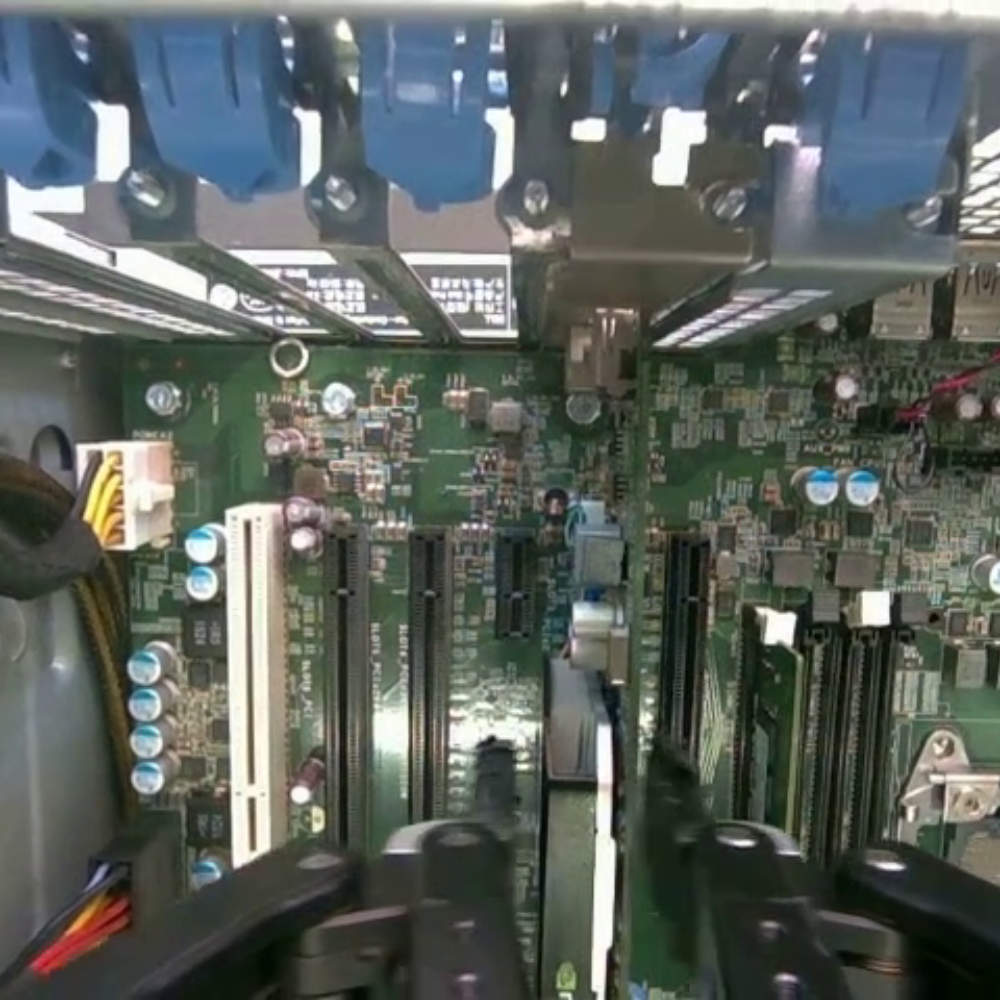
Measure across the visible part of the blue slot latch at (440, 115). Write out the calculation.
Physical span ~ 1.1 cm
Edges: (363, 117), (484, 115)
Apparent span = sqrt((484 - 363)**2 + (117 - 115)**2) = 121 px
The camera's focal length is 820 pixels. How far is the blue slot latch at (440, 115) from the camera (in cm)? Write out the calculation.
Depth = focal length * physical span / apparent span = 820 * 1.1 / 121 = 7.5 cm
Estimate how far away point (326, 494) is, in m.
0.197
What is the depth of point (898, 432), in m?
0.192
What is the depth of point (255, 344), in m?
0.194
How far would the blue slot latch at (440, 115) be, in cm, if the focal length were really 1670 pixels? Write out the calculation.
Depth = focal length * physical span / apparent span = 1670 * 1.1 / 121 = 15.2 cm
